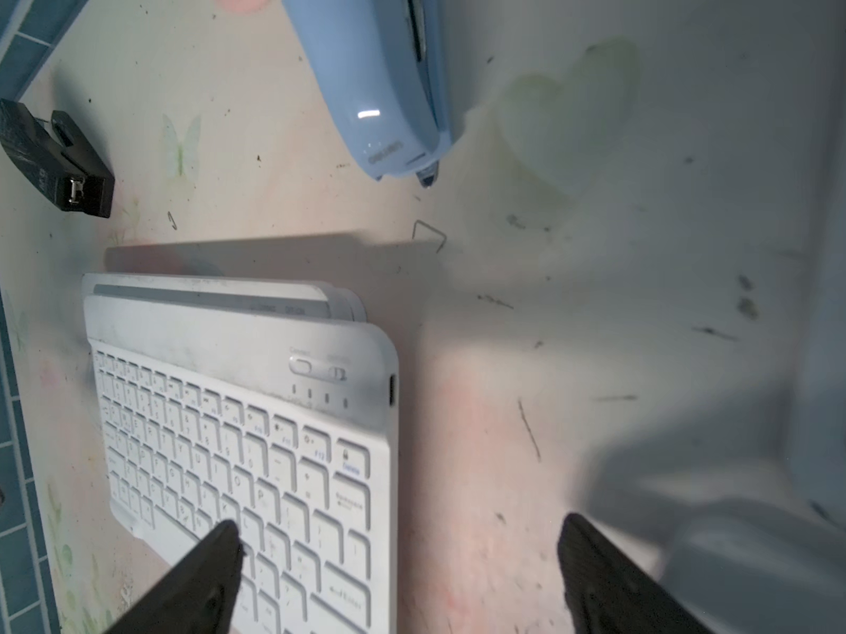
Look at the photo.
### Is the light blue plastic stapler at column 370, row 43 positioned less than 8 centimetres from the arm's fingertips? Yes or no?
No

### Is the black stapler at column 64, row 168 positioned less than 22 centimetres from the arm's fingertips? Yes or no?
No

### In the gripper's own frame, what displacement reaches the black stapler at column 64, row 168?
Left by 21.9 centimetres, up by 7.1 centimetres and forward by 19.1 centimetres

